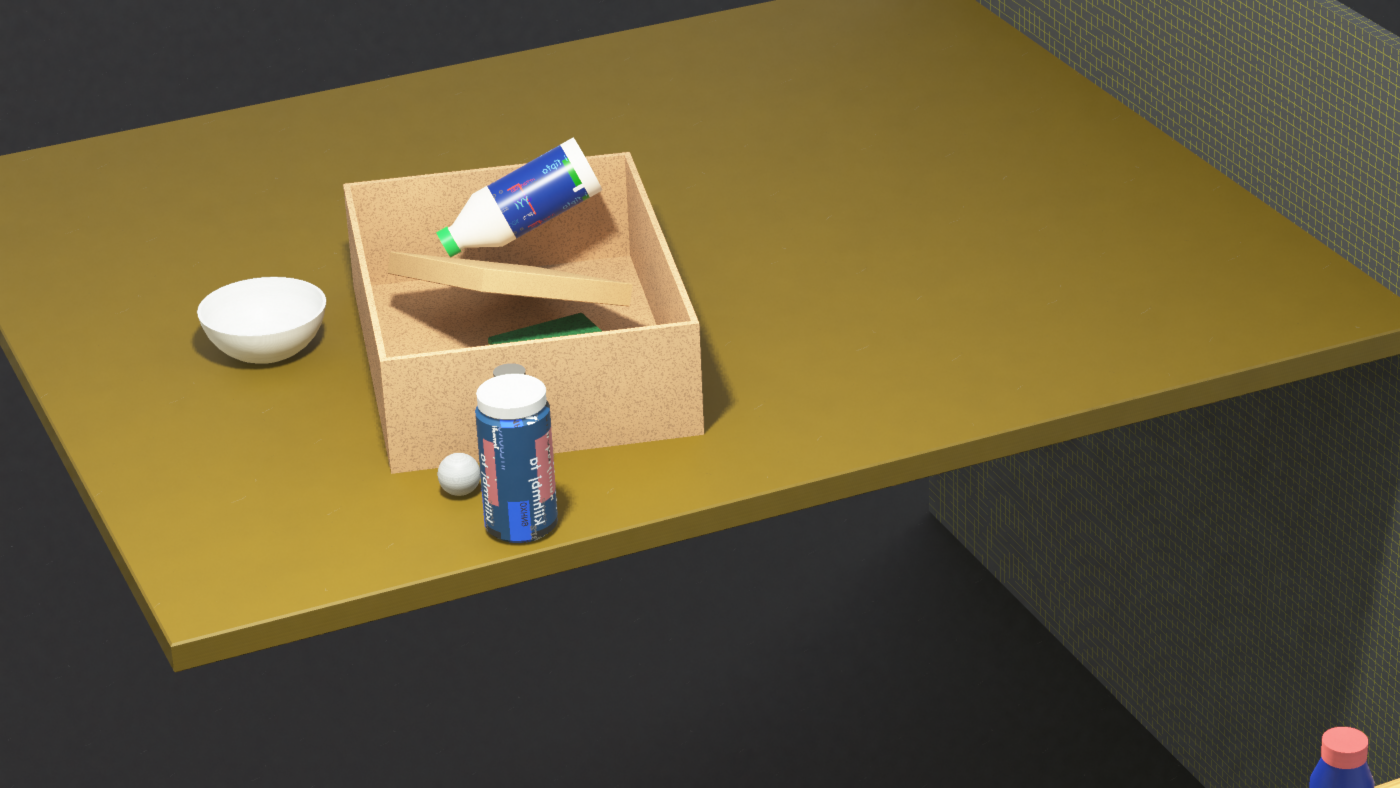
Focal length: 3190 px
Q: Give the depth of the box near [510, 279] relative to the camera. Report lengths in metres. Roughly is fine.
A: 3.1 m
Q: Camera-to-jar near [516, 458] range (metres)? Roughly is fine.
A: 2.8 m
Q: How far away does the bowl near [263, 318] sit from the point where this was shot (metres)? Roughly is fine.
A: 3.3 m
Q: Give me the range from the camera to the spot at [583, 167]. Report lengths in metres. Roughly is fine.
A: 3.2 m
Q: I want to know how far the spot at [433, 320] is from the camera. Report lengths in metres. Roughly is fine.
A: 3.3 m
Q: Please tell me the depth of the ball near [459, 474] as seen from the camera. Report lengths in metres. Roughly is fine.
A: 2.9 m
